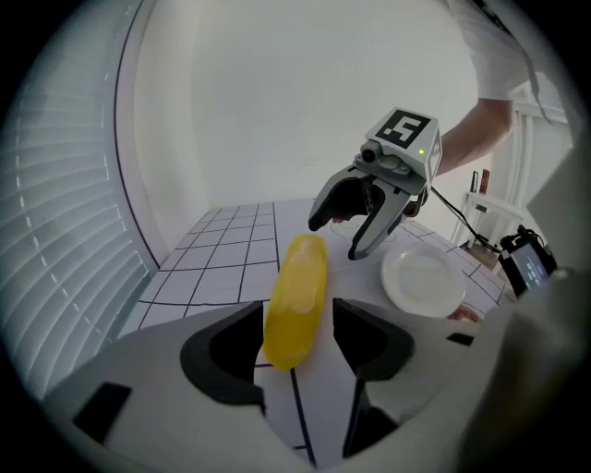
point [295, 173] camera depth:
0.447 meters
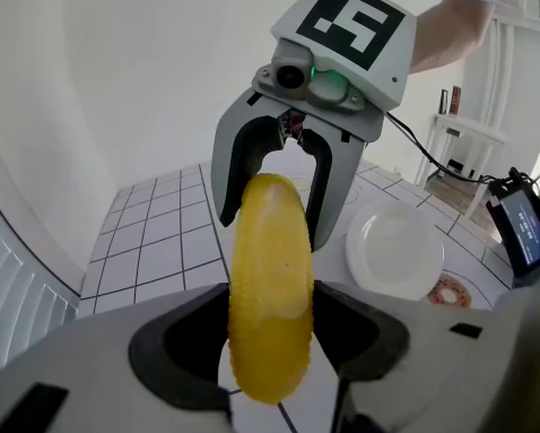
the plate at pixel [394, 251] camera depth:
0.186 meters
